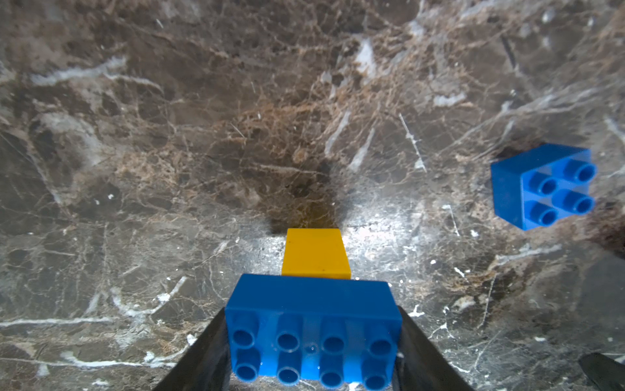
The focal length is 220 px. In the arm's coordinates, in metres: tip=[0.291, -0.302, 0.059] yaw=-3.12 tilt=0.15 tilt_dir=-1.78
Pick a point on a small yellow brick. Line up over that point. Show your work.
Small yellow brick: at (316, 254)
Where the gripper would land: (310, 319)
Offset right in the picture ~ 0.003 m
Offset up in the picture ~ 0.017 m
Picture right, in the arm's axes = (cos(yaw), sin(yaw)) = (cos(-3.12), sin(-3.12)) = (-1.000, -0.022)
Picture up, in the arm's axes = (-sin(yaw), cos(yaw)) = (0.022, -1.000)
Move = offset right * picture right + offset up * picture up = 0.003 * (-1.000, -0.022) + 0.017 * (0.022, -1.000) = (-0.003, -0.017) m
Target = tip + move = (0.291, -0.302) + (-0.003, -0.017) = (0.288, -0.319) m
Distance to move = sqrt((-0.003)**2 + (-0.017)**2) = 0.017 m
Lined up already (within 0.02 m)? 0.017 < 0.02, so yes
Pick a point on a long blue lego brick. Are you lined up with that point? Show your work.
Long blue lego brick: at (313, 334)
Where the gripper would land: (310, 319)
Offset right in the picture ~ 0.000 m
Offset up in the picture ~ 0.007 m, after correcting for the viewing angle (in raw pixels, the point is below the landing spot)
Picture right, in the arm's axes = (cos(yaw), sin(yaw)) = (cos(-3.12), sin(-3.12)) = (-1.000, -0.022)
Picture up, in the arm's axes = (-sin(yaw), cos(yaw)) = (0.022, -1.000)
Move = offset right * picture right + offset up * picture up = 0.000 * (-1.000, -0.022) + 0.007 * (0.022, -1.000) = (0.000, -0.007) m
Target = tip + move = (0.291, -0.302) + (0.000, -0.007) = (0.291, -0.309) m
Distance to move = sqrt(0.000**2 + (-0.007)**2) = 0.007 m
Lined up (within 0.02 m)? 0.007 < 0.02, so yes
